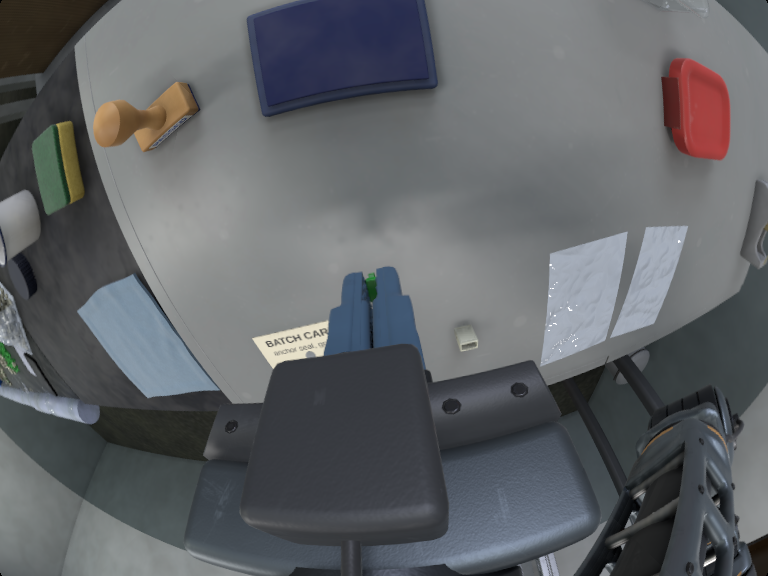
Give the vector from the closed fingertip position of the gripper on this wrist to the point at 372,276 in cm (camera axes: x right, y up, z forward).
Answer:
(-0.1, 0.8, 0.2)

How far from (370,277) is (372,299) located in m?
0.012

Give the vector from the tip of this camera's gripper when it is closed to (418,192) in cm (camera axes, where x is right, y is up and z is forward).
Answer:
(2.9, 6.7, 3.0)

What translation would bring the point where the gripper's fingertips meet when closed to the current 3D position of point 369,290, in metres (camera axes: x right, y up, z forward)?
(-0.002, 0.000, -0.003)

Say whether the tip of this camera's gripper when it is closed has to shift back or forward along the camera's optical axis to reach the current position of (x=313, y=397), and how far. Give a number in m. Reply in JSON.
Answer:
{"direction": "back", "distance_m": 0.110}

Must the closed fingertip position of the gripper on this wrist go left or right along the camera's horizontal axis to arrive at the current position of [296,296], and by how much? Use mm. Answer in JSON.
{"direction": "left", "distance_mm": 66}

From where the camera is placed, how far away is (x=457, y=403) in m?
0.064

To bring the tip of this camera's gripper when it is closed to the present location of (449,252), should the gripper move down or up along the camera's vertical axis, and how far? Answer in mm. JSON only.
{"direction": "up", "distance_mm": 29}

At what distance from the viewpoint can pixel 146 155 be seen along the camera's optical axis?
0.153 m

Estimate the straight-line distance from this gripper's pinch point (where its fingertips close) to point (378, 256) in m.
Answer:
0.060

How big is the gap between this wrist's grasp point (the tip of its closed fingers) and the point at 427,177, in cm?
8.7

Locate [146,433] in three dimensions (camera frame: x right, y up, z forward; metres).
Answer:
(-2.395, -1.467, 1.941)

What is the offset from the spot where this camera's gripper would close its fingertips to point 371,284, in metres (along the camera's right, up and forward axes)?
(-0.001, 0.004, -0.005)

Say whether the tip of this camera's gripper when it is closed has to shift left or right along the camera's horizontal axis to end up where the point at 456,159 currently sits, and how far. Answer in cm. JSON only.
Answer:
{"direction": "right", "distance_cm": 5.4}

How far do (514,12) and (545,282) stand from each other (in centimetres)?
22.4

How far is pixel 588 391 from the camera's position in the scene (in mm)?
1775

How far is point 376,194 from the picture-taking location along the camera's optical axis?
18.8 cm

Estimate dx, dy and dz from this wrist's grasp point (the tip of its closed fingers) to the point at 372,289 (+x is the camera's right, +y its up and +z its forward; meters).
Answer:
(-0.001, 0.001, -0.003)

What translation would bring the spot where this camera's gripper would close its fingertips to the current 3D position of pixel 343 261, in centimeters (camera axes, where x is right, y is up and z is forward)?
(-2.5, 2.2, 5.5)
